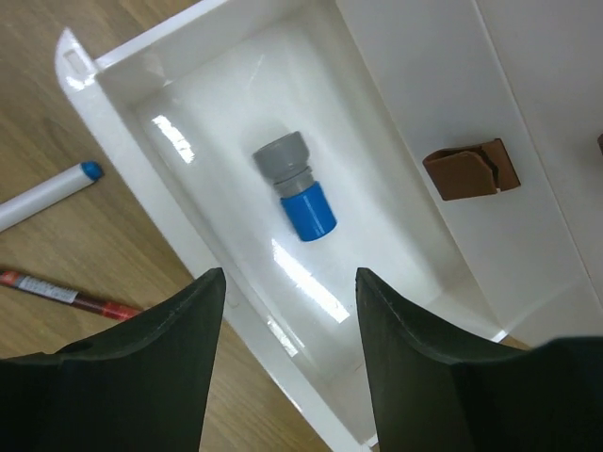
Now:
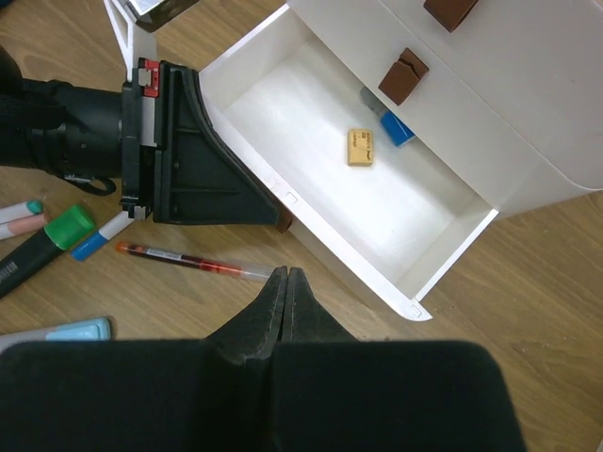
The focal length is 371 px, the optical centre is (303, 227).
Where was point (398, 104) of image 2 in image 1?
[444, 196]
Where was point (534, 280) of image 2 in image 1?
hidden
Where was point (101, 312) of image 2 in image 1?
out of view
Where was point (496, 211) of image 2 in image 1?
[504, 332]
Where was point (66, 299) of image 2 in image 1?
out of view
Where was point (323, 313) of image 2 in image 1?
on the gripper
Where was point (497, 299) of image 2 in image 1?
hidden
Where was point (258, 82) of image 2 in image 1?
[233, 46]
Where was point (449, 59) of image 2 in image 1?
[571, 205]
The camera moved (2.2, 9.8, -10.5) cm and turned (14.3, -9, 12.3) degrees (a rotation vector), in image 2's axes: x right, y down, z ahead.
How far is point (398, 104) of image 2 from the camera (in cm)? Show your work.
Match in image 1: (444, 196)
Lens distortion: small
Without the rotation = (444, 196) rotated by (-14.3, 9, -12.3) degrees = (515, 251)
Parallax in y = 251 − 104 = 147 px
Pixels from centre = 251 − 227 = 24 px
Depth = (focal length × move down − pixels from centre × move ahead) ÷ parallax = (371 × 9.8 − 24 × (-10.5)) ÷ 147 = (3635.8 − (-252)) ÷ 147 = 3887.8 ÷ 147 = 26.4 cm
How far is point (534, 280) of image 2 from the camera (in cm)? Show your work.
Match in image 1: hidden, so can't triangulate
Depth ≈ 36.3 cm
